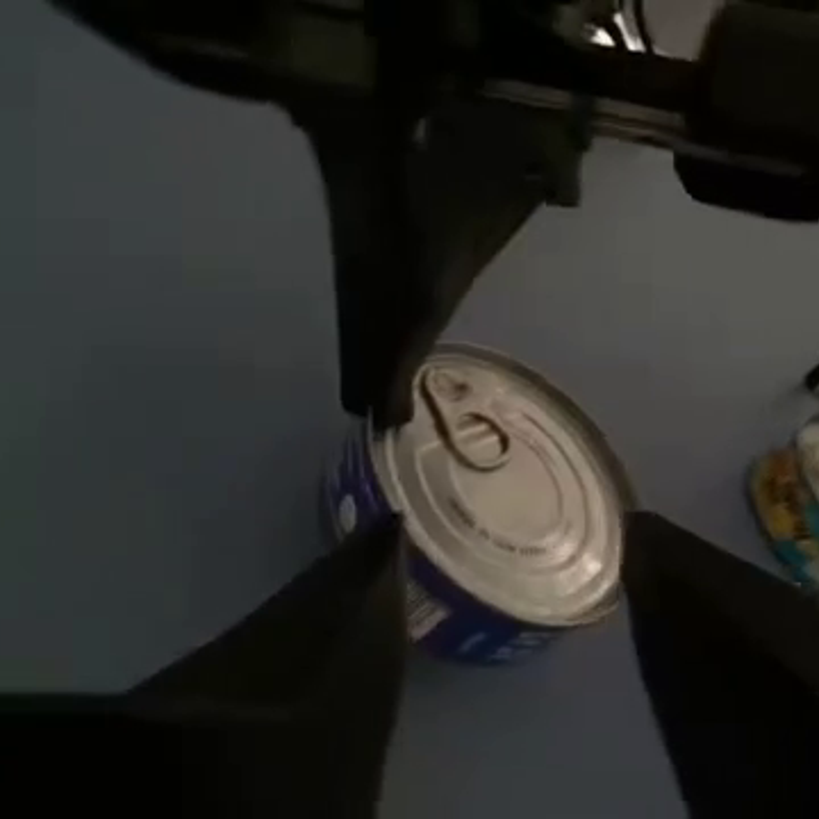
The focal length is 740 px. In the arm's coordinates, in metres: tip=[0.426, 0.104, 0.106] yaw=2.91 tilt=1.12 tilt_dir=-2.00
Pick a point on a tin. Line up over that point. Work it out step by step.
Tin: pixel (492, 501)
Going straight down, the gripper lands at: (315, 761)
Gap right in the image: about 0.024 m
Gap up in the image: about 0.049 m
Image right, in the arm's axes = (cos(yaw), sin(yaw)) = (cos(2.91), sin(2.91)) = (-0.973, 0.230)
Image up, in the arm's axes = (-sin(yaw), cos(yaw)) = (-0.230, -0.973)
Move = gap right * image right + gap up * image up = 0.024 * (-0.973, 0.230) + 0.049 * (-0.230, -0.973) = (-0.035, -0.042) m
Target = tip + move = (0.426, 0.104) + (-0.035, -0.042) = (0.391, 0.062) m
Distance to move = sqrt((-0.035)^2 + (-0.042)^2) = 0.055 m
Already lined up (within 0.02 m)? 0.055 >= 0.02, so no
